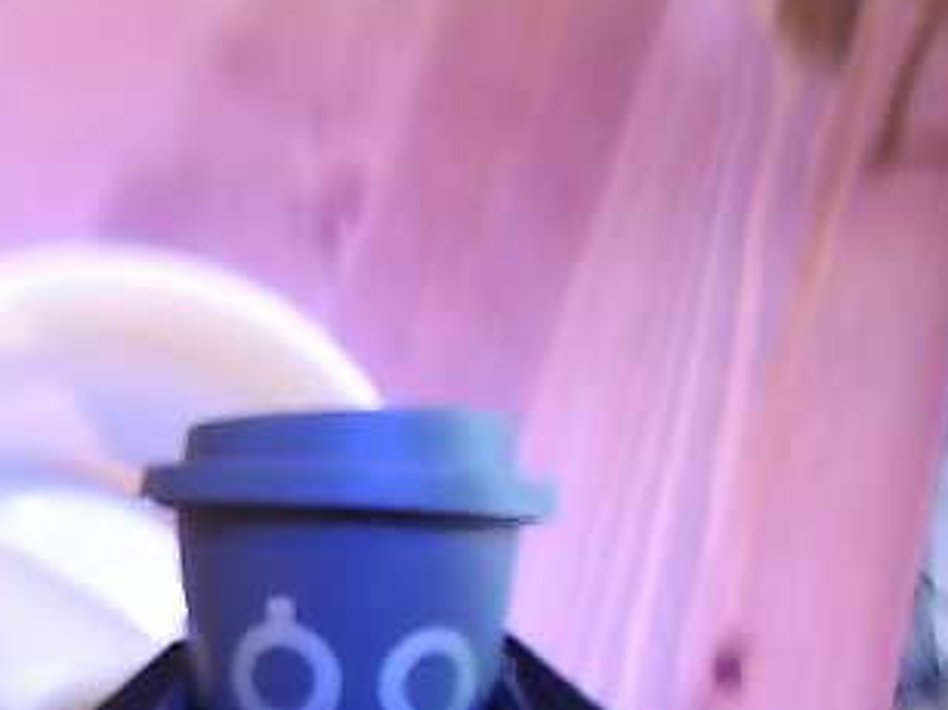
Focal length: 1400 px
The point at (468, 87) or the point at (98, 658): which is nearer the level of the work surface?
It's the point at (468, 87).

